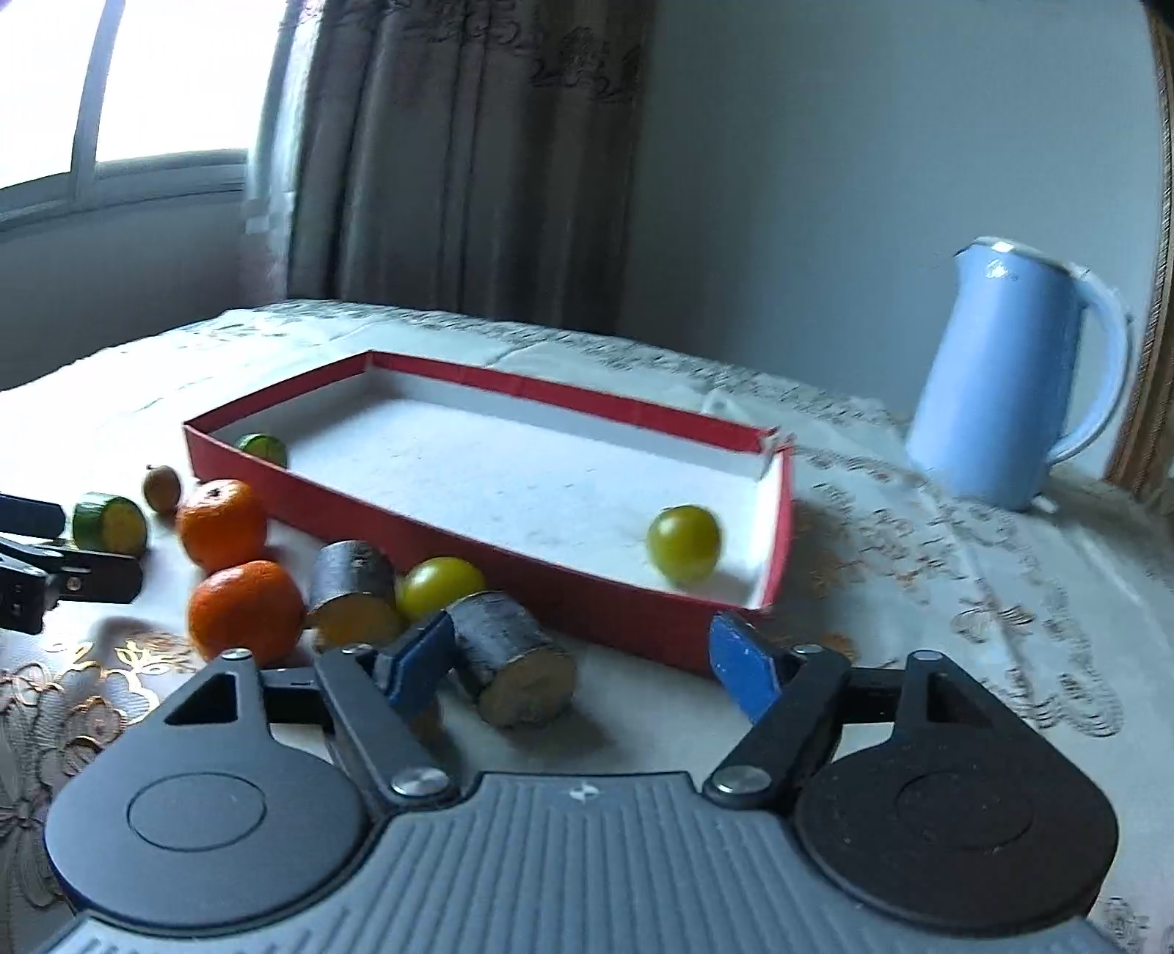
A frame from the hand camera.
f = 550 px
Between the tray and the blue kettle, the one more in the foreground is the tray.
